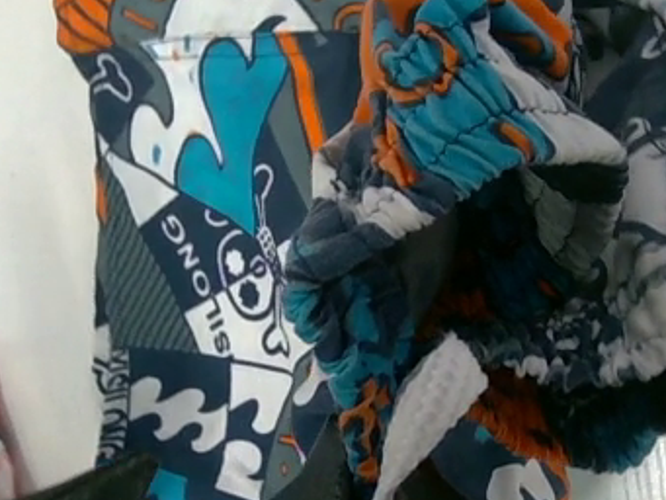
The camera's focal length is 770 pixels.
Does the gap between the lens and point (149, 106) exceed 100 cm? no
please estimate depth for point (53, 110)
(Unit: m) Around 0.469 m.
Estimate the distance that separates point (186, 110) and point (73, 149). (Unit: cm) Looks like 10.6 cm.
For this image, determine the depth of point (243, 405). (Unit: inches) Somewhere near 15.7 in.
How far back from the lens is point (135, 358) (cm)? Roughly 44.5 cm.
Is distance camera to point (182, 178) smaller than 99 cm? yes
